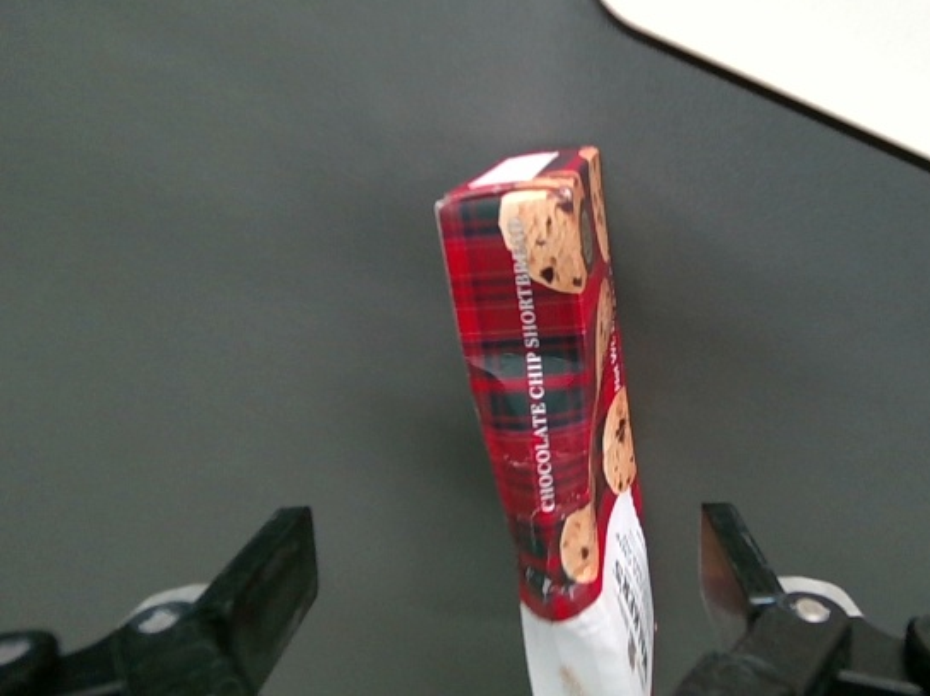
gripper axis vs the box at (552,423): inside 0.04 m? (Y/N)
Y
